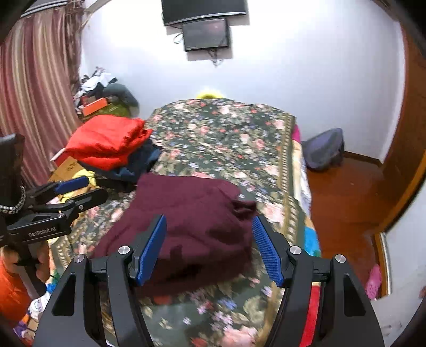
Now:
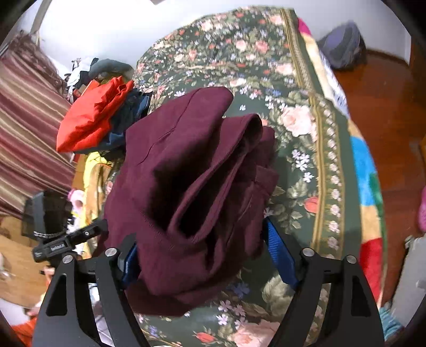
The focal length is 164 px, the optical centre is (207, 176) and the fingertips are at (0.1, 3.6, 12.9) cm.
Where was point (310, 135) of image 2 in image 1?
[279, 223]
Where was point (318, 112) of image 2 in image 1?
[288, 209]
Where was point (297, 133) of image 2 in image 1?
[272, 220]
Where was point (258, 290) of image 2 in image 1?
[241, 305]
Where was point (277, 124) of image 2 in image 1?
[260, 212]
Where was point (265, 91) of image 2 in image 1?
[257, 188]
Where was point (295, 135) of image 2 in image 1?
[269, 221]
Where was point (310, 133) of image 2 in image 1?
[279, 221]
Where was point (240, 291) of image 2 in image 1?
[230, 304]
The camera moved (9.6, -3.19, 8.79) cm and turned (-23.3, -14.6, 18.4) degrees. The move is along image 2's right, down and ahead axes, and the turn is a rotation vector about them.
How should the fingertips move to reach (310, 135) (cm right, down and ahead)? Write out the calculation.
Same point in image 1: (279, 223)
Lens distortion: too large to triangulate
Depth ≈ 17.7 cm
Right of the camera ≈ 13.2 cm
Down from the camera ≈ -5.3 cm
From the fingertips = (right, down, depth) - fingertips = (13.2, -5.3, 17.7) - (0.1, 3.6, 12.9) = (13.1, -8.9, 4.8) cm
Between the fingers? no
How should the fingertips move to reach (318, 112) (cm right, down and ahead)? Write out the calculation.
Same point in image 1: (288, 209)
Lens distortion: too large to triangulate
Depth ≈ 18.5 cm
Right of the camera ≈ 16.2 cm
Down from the camera ≈ -9.3 cm
From the fingertips = (right, down, depth) - fingertips = (16.2, -9.3, 18.5) - (0.1, 3.6, 12.9) = (16.1, -12.9, 5.6) cm
Between the fingers? no
